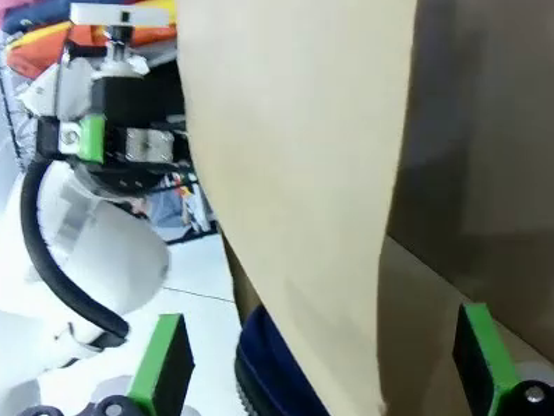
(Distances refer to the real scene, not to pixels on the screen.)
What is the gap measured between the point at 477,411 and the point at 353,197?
2.39 inches

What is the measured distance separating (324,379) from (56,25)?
1.69 meters

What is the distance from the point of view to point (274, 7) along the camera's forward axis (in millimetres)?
142

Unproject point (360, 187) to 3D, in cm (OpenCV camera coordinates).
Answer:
(1.8, -0.4, 11.0)

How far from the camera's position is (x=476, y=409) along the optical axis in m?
0.11

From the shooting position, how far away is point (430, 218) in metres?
0.23

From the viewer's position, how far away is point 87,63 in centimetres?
37.4

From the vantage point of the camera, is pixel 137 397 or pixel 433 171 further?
pixel 433 171

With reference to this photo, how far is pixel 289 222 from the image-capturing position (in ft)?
0.54

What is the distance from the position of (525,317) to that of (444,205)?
0.06 metres

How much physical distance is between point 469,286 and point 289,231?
0.10 m

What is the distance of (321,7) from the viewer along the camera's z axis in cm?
11.3

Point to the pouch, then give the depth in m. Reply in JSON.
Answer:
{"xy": [286, 388], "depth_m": 0.266}

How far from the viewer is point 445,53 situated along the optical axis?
182mm

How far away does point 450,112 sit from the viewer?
192mm

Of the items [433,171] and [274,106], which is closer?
[274,106]

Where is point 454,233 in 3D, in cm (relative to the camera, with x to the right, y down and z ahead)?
(7.8, 1.2, 21.6)

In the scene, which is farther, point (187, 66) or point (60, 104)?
point (60, 104)
